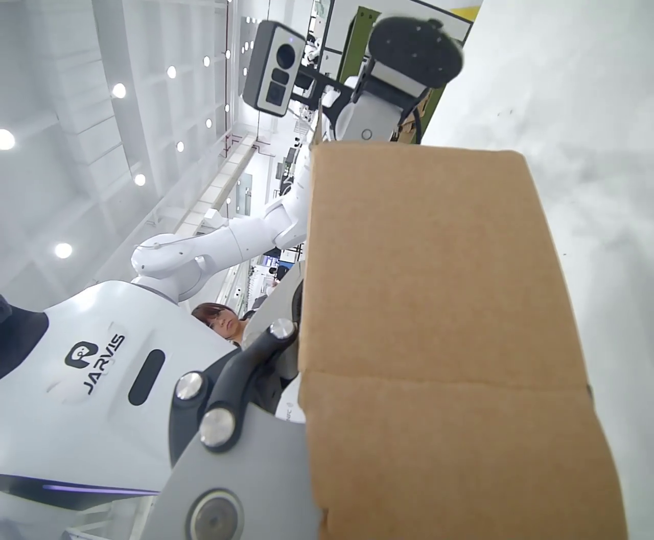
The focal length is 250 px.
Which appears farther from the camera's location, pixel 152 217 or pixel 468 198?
pixel 152 217

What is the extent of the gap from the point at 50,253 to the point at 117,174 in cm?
167.3

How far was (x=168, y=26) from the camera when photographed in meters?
4.125

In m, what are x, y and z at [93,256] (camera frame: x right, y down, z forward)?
(-3.784, -0.026, 3.916)

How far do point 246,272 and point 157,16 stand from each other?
508.3 cm

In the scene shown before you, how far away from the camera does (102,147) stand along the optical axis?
12.340 feet

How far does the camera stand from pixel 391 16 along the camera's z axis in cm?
12.3

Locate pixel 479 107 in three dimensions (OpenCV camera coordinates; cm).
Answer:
(24.2, -22.6, 34.3)

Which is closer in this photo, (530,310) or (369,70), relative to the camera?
(530,310)

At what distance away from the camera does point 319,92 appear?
25.1 cm

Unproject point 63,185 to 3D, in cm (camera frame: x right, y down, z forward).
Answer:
(-382.0, -108.2, 338.7)

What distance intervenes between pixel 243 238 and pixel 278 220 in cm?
8.0

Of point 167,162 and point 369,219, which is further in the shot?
point 167,162

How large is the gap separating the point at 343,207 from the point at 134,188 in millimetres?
5679

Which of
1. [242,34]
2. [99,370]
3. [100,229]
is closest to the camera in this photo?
[99,370]

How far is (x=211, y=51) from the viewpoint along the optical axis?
5.423 m

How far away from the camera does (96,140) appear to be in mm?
3647

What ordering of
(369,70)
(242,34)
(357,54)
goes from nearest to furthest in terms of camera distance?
(369,70) → (357,54) → (242,34)

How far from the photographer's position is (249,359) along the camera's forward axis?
7.2cm

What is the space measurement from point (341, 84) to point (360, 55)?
647mm

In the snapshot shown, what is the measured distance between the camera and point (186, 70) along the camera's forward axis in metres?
4.875

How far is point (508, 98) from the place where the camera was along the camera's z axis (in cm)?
28.9

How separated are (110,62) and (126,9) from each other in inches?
32.90
